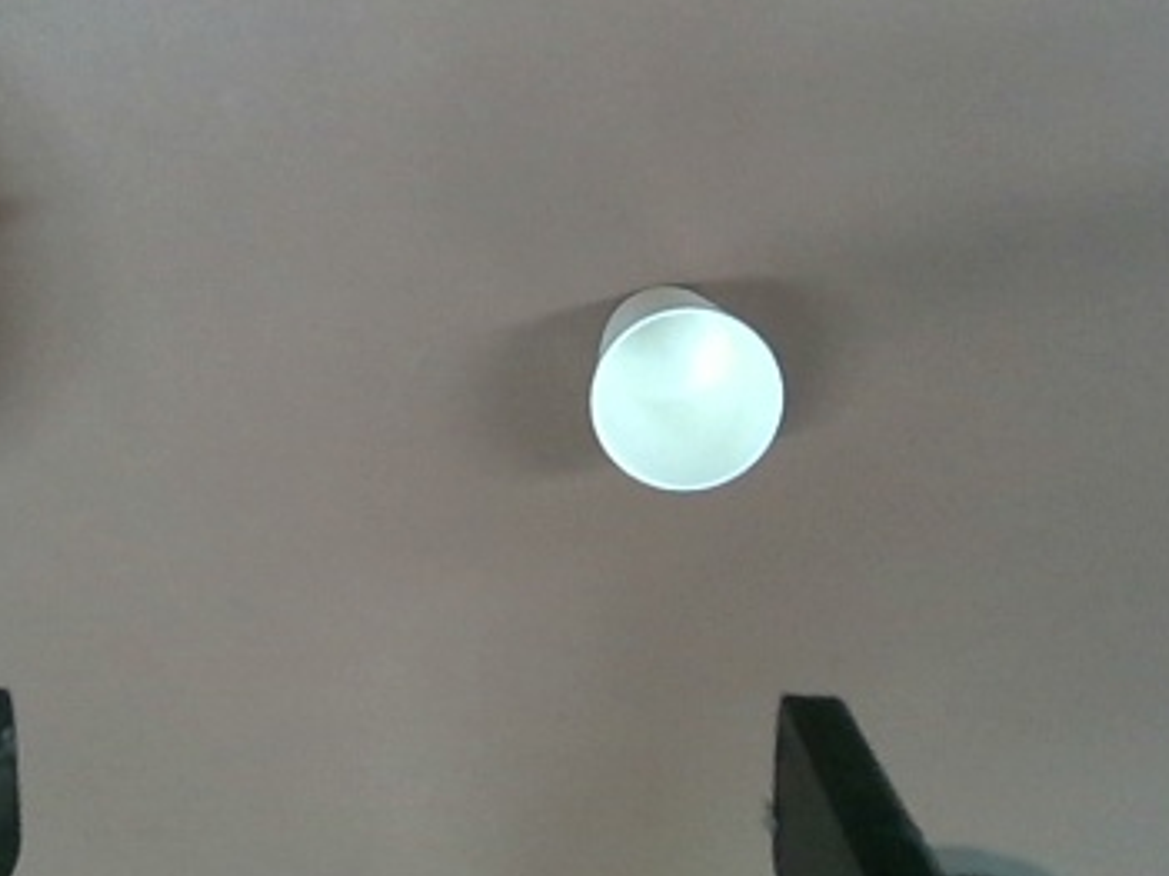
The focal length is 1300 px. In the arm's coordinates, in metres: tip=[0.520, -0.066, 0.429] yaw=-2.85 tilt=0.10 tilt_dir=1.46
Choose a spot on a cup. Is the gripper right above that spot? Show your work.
Cup: pixel (684, 381)
Going straight down, the gripper lands at: (491, 240)
Offset right in the picture ≈ 0.078 m
Offset up in the picture ≈ -0.043 m
Picture right, in the arm's axes = (cos(yaw), sin(yaw)) = (cos(-2.85), sin(-2.85)) = (-0.958, -0.287)
Picture up, in the arm's axes = (-sin(yaw), cos(yaw)) = (0.287, -0.958)
Move = offset right × picture right + offset up × picture up = 0.078 × (-0.958, -0.287) + (-0.043) × (0.287, -0.958) = (-0.087, 0.019) m
Target = tip + move = (0.520, -0.066) + (-0.087, 0.019) = (0.433, -0.047) m
Distance to move = √((-0.087)² + 0.019²) = 0.089 m
Lined up (within 0.02 m)? 0.089 ≥ 0.02, so no
